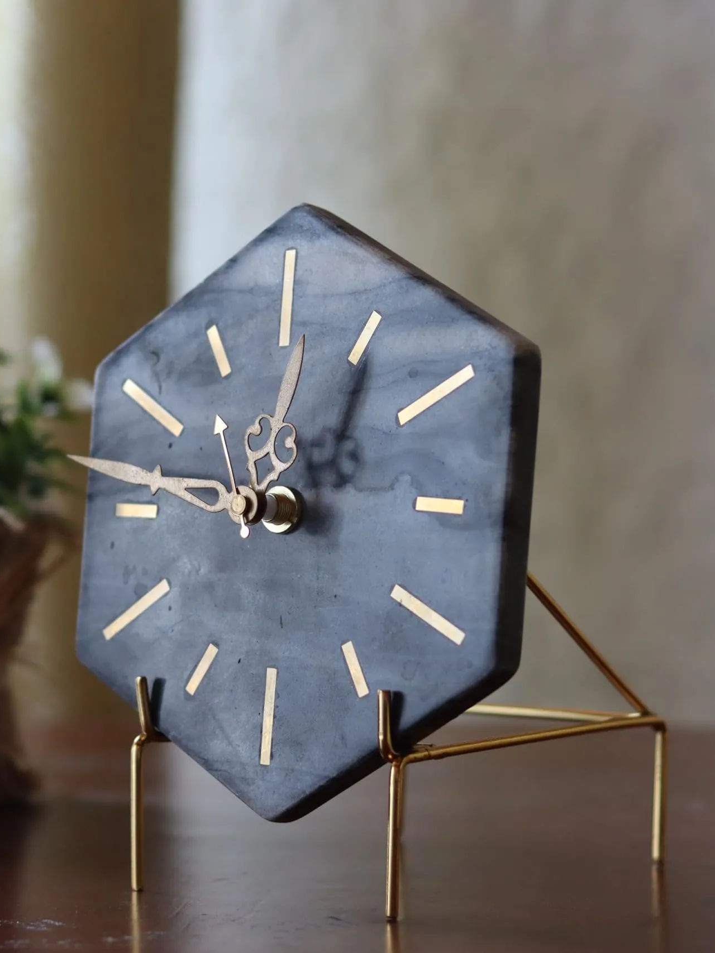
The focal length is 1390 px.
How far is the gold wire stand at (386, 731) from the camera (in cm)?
61.4
